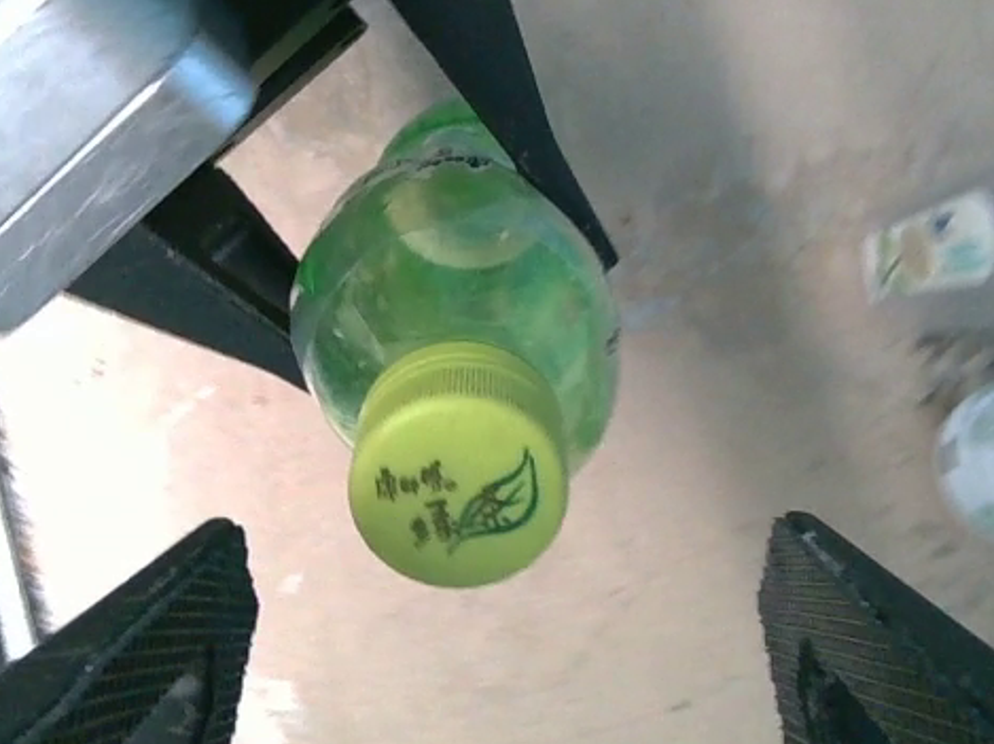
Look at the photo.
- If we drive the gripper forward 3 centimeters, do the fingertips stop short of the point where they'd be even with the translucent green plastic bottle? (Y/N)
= Y
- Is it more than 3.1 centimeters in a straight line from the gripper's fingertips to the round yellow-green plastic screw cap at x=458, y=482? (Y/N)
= N
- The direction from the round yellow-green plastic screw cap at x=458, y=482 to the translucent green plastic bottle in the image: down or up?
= up
